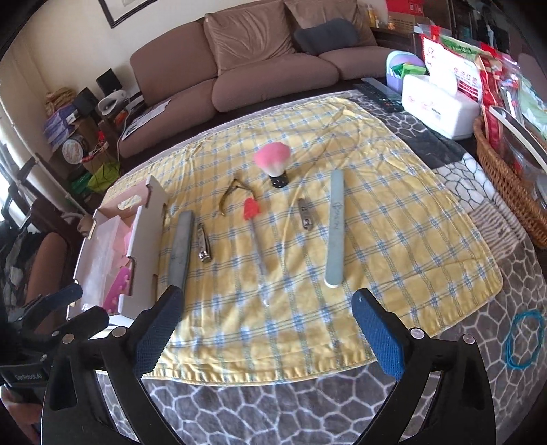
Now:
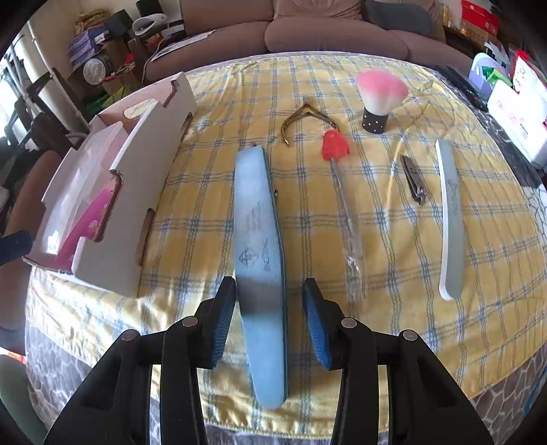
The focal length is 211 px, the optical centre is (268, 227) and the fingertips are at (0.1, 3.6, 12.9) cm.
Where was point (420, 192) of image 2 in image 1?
[306, 223]
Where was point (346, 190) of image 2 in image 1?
[257, 237]
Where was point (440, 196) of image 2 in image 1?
[327, 218]
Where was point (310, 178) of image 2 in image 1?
[237, 235]
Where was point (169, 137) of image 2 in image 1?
[154, 226]
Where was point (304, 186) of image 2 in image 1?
[234, 241]
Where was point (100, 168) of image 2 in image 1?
[113, 251]
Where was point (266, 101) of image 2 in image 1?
[210, 182]
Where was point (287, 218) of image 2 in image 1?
[224, 263]
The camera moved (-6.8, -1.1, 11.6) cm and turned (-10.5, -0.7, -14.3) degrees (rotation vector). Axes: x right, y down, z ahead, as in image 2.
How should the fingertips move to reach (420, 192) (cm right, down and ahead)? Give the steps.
Same point in image 1: (306, 223)
Lens distortion: too large to triangulate
Depth by eye: about 13.8 cm
Right of the camera: about 12.4 cm
Down from the camera: about -2.9 cm
Offset = (right, down, depth) - fingertips = (12.4, -2.9, 13.8) - (0.1, 3.6, 12.9) = (12.3, -6.5, 0.9) cm
Is that point where the fingertips would close? no
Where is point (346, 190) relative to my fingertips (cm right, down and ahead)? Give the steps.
Same point in image 1: (257, 237)
Lens distortion: small
Without the rotation = (257, 237) rotated by (10.5, 0.7, 14.3) degrees = (262, 196)
Disparity in x = 262 - 346 = -84 px
Pixels from centre = 262 - 268 = -6 px
Depth = (focal length * move right - pixels from centre * move ahead) / disparity = (211 * (-6.8) - (-6) * 11.6) / (-84) = (-1434.8 - (-69.6)) / (-84) = -1365.2 / (-84) = 16.3 cm
Right of the camera: about 6.4 cm
Down from the camera: about -3.0 cm
Offset = (right, down, depth) - fingertips = (6.4, -3.0, 16.3) - (0.1, 3.6, 12.9) = (6.3, -6.6, 3.4) cm
Is that point where the fingertips would close? no
